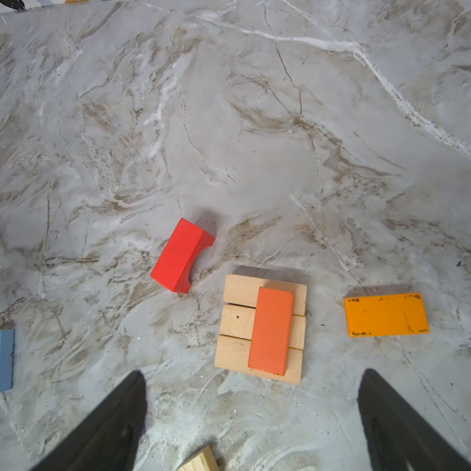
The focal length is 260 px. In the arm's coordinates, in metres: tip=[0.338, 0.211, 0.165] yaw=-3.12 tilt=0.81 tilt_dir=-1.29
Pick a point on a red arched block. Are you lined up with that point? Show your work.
Red arched block: at (181, 254)
Spot straight below the gripper: (293, 348)
Offset right in the picture ≈ -0.098 m
Offset up in the picture ≈ 0.076 m
Picture right, in the arm's axes = (cos(yaw), sin(yaw)) = (cos(-3.12), sin(-3.12)) = (-1.000, -0.022)
Picture up, in the arm's axes = (-sin(yaw), cos(yaw)) = (0.022, -1.000)
Move = offset right * picture right + offset up * picture up = -0.098 * (-1.000, -0.022) + 0.076 * (0.022, -1.000) = (0.100, -0.074) m
New position = tip + move = (0.338, 0.211) + (0.100, -0.074) = (0.438, 0.137) m
Distance to move = sqrt(0.100^2 + (-0.074)^2) = 0.124 m
Lined up (within 0.02 m)? 0.124 >= 0.02, so no
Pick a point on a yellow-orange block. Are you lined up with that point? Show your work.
Yellow-orange block: at (386, 314)
Spot straight below the gripper: (293, 348)
Offset right in the picture ≈ 0.074 m
Offset up in the picture ≈ 0.023 m
Picture right, in the arm's axes = (cos(yaw), sin(yaw)) = (cos(-3.12), sin(-3.12)) = (-1.000, -0.022)
Picture up, in the arm's axes = (-sin(yaw), cos(yaw)) = (0.022, -1.000)
Move = offset right * picture right + offset up * picture up = 0.074 * (-1.000, -0.022) + 0.023 * (0.022, -1.000) = (-0.073, -0.025) m
New position = tip + move = (0.338, 0.211) + (-0.073, -0.025) = (0.265, 0.186) m
Distance to move = sqrt((-0.073)^2 + (-0.025)^2) = 0.077 m
Lined up (within 0.02 m)? 0.077 >= 0.02, so no
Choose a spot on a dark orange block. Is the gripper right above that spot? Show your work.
Dark orange block: at (271, 330)
Spot straight below the gripper: (293, 348)
Offset right in the picture ≈ -0.016 m
Offset up in the picture ≈ 0.013 m
Picture right, in the arm's axes = (cos(yaw), sin(yaw)) = (cos(-3.12), sin(-3.12)) = (-1.000, -0.022)
Picture up, in the arm's axes = (-sin(yaw), cos(yaw)) = (0.022, -1.000)
Move = offset right * picture right + offset up * picture up = -0.016 * (-1.000, -0.022) + 0.013 * (0.022, -1.000) = (0.016, -0.013) m
New position = tip + move = (0.338, 0.211) + (0.016, -0.013) = (0.354, 0.198) m
Distance to move = sqrt(0.016^2 + (-0.013)^2) = 0.021 m
Lined up (within 0.02 m)? 0.021 >= 0.02, so no
